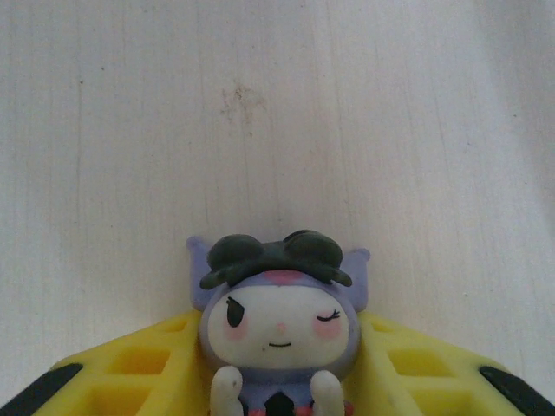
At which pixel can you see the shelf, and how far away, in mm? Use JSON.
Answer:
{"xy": [261, 104], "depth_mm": 104}

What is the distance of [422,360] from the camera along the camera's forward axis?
71mm

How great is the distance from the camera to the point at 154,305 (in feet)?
0.31

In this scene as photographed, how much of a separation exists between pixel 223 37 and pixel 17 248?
8.7 centimetres

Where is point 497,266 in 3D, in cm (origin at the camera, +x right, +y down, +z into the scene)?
(6.6, 1.7, 10.0)

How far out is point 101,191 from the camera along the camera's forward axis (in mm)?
99

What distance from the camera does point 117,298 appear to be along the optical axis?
0.311 ft

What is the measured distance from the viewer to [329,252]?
7.5 cm

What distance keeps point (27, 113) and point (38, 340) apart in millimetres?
66

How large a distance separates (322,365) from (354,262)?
0.04 metres

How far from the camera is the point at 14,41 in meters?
0.10

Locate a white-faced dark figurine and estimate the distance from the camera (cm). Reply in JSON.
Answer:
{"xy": [277, 323], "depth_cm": 6.3}

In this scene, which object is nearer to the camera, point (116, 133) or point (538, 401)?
point (538, 401)

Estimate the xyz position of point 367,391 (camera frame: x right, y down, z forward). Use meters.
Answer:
(0.018, 0.037, 0.068)

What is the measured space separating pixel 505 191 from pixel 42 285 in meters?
0.14

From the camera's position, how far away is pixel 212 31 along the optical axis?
0.11 meters

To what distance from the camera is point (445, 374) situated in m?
0.07

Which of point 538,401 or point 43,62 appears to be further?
point 43,62
